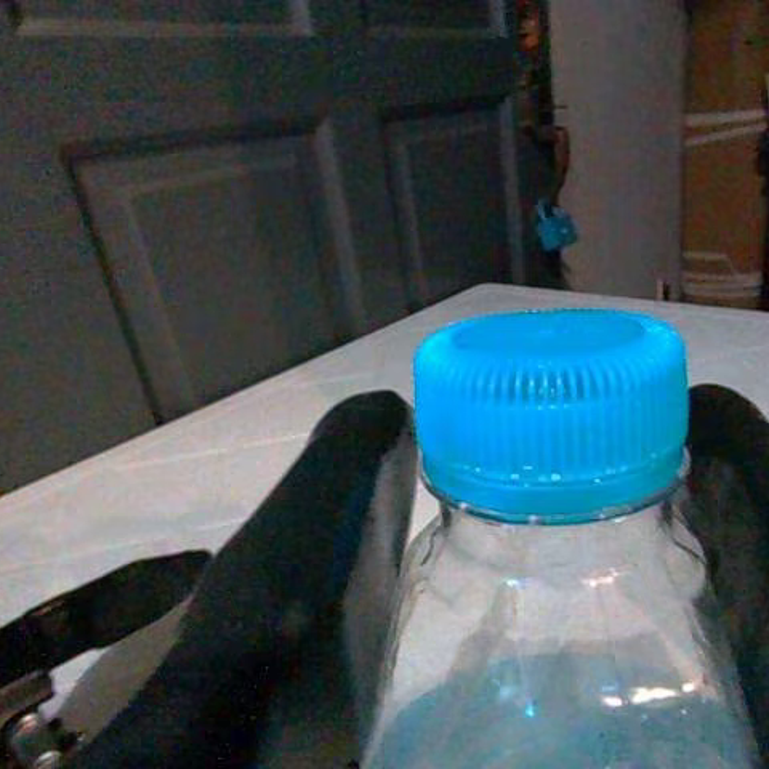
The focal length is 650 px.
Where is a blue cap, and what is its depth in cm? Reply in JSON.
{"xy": [551, 407], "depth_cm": 6.7}
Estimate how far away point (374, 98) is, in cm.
73.7
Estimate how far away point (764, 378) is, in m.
0.56
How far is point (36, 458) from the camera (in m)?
0.51
